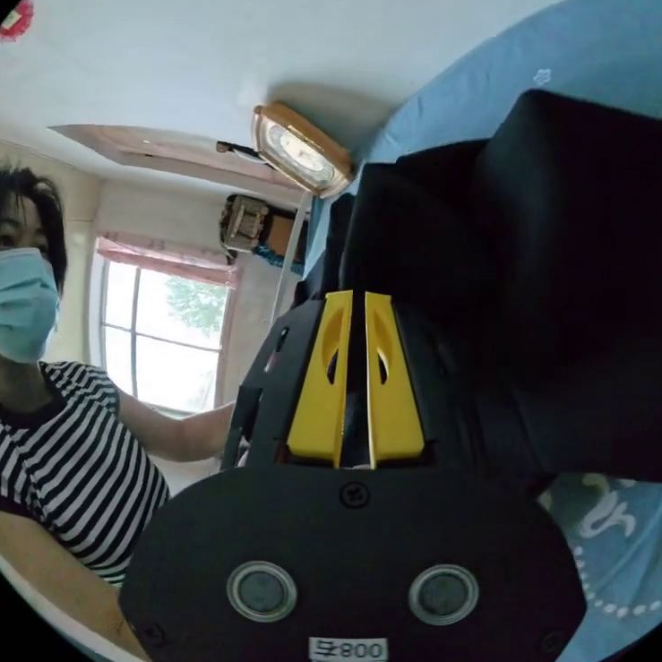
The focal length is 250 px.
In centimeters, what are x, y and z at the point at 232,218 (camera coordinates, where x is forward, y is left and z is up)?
(192.2, 85.7, 92.7)

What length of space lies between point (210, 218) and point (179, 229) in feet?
1.282

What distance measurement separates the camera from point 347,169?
609 mm

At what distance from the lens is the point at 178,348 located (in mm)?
3015

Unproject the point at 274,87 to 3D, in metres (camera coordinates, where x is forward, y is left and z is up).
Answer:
(0.423, 0.157, 0.577)

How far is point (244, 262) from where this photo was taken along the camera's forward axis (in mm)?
2670

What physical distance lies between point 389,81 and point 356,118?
19.3 cm

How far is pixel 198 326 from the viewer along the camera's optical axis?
116.33 inches

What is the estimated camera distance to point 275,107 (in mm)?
488

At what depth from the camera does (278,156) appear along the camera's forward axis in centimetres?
76.5

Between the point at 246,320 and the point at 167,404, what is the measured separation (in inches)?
73.43

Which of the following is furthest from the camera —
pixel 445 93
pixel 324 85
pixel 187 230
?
pixel 187 230

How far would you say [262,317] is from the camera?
2.904 meters

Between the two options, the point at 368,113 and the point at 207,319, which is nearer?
the point at 368,113

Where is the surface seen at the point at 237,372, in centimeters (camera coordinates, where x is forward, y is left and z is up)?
(307.7, 117.5, -52.9)

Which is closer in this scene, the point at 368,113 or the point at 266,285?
the point at 368,113

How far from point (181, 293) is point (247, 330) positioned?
37.48 inches

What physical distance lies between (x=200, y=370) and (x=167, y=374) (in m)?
0.513

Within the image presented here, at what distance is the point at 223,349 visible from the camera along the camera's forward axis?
2.971 m

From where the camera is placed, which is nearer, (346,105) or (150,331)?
(346,105)

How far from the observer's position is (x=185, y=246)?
251.1cm

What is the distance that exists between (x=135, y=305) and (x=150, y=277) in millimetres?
449

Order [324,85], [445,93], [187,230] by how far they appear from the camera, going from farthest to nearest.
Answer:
1. [187,230]
2. [324,85]
3. [445,93]
